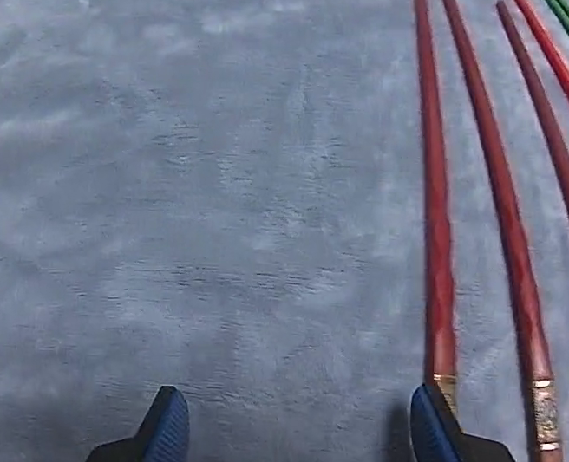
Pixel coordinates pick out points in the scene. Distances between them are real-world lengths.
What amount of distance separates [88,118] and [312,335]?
0.341 ft

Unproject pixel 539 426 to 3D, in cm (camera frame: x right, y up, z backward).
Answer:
(7.0, -5.3, -12.8)

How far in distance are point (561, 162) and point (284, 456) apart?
141 mm

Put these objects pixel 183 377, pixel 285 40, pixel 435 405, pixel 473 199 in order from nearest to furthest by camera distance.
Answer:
pixel 435 405 → pixel 183 377 → pixel 473 199 → pixel 285 40

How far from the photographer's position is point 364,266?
151 mm

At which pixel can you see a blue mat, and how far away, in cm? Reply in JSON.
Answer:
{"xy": [34, 125], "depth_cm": 16.7}

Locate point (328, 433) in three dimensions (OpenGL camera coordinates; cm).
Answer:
(1.1, -5.1, -12.7)

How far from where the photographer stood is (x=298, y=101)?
0.593 ft

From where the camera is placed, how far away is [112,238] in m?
0.15

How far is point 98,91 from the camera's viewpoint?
0.18 m

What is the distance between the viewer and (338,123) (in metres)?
0.18

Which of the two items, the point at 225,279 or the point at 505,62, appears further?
the point at 505,62

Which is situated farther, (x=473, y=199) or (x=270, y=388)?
(x=473, y=199)

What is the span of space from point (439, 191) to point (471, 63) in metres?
0.07

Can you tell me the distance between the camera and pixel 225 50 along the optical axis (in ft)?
0.63

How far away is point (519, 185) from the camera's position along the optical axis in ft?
0.56

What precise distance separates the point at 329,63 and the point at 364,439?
0.435 feet

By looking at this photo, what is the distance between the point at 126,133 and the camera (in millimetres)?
168
